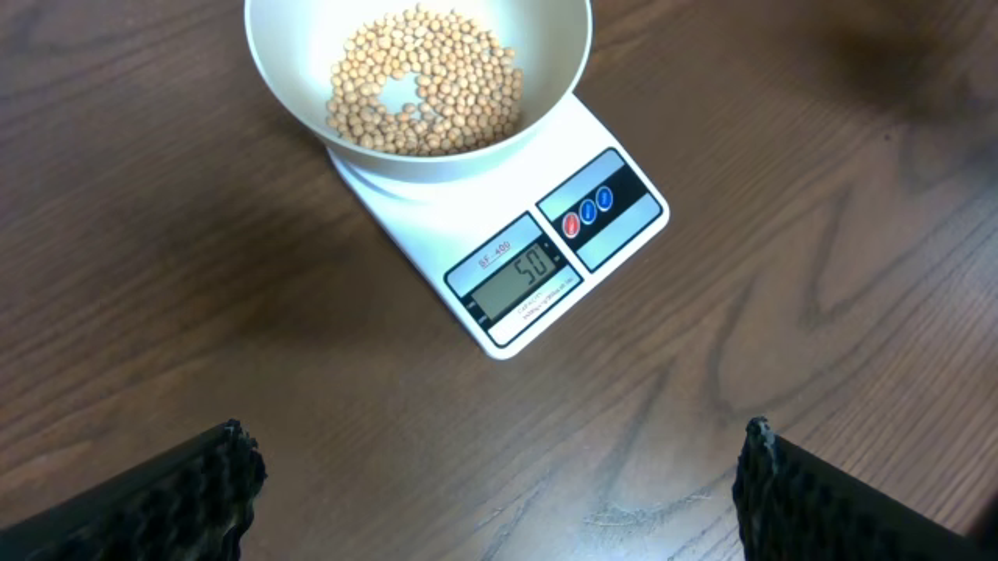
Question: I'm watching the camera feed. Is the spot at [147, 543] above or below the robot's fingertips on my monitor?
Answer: The spot at [147, 543] appears below the robot's fingertips in the camera image.

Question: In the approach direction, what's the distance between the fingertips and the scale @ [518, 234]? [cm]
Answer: 22 cm.

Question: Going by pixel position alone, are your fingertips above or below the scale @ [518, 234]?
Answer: In the picture, the fingertips are below the scale @ [518, 234].

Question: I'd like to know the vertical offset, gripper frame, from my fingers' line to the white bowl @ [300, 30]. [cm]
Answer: 7 cm up relative to the gripper axis.

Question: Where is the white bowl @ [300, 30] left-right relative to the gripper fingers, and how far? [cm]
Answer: For the white bowl @ [300, 30]: 11 cm left.

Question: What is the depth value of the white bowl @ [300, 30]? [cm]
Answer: The white bowl @ [300, 30] sits about 27 cm away.

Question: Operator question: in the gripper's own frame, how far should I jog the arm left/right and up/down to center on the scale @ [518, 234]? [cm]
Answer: The alignment correction needed for the scale @ [518, 234] in gripper coordinates is 1 cm right and 4 cm down.

